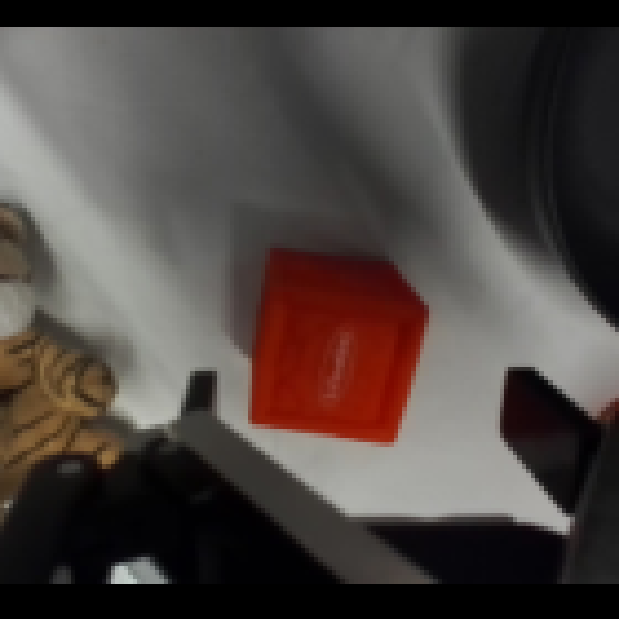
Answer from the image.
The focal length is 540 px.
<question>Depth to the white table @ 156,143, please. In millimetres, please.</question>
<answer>About 211 mm.</answer>
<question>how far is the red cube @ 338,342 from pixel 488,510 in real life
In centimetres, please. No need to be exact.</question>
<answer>They're about 15 cm apart.</answer>
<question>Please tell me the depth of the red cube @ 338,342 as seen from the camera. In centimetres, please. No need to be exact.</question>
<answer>It's roughly 20 cm from the lens.</answer>
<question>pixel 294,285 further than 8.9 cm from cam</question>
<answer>yes</answer>
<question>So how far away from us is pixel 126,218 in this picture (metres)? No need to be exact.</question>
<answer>That's 0.22 m.</answer>
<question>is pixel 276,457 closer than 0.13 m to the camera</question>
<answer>no</answer>
